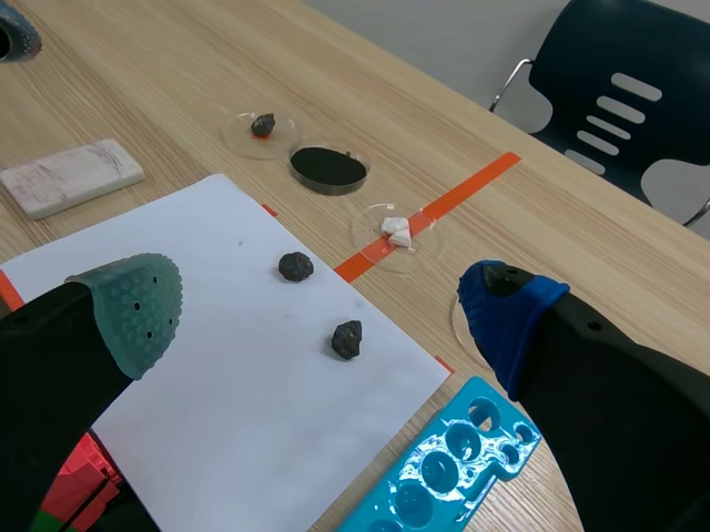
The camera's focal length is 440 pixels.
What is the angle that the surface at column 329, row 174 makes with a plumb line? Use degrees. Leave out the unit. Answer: 86
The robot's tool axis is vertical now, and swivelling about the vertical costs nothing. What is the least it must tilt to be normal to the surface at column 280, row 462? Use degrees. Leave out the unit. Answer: 0
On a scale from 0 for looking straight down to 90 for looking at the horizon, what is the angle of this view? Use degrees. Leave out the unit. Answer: 40
